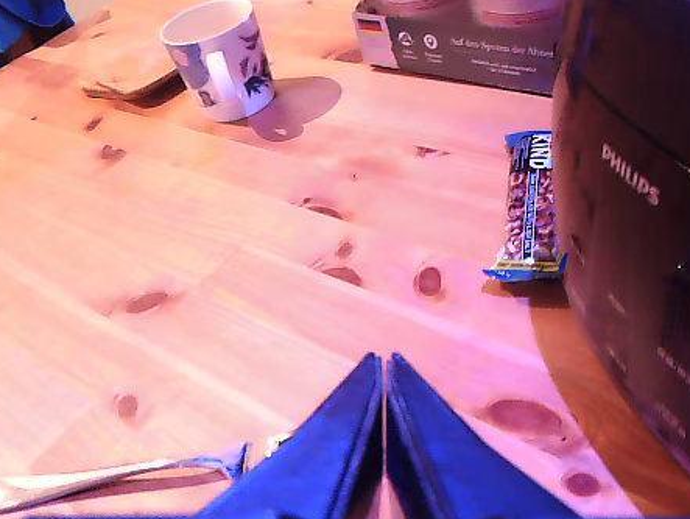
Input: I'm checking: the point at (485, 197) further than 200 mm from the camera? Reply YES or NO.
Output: YES
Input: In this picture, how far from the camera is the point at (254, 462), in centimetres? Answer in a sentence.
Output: The distance between the lens and the point at (254, 462) is 36.8 cm.
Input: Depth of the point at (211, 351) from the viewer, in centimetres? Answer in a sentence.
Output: Looking through the camera, the point at (211, 351) is about 43.6 cm away.
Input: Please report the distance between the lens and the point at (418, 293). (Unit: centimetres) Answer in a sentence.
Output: From the viewpoint of this photo, the point at (418, 293) is 42.8 cm away.
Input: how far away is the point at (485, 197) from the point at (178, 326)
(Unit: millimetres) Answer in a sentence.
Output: The actual distance between the point at (178, 326) and the point at (485, 197) is close to 220 mm.
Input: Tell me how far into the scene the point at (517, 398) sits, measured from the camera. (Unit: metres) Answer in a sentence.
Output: From the lens, the point at (517, 398) is about 0.357 m away.
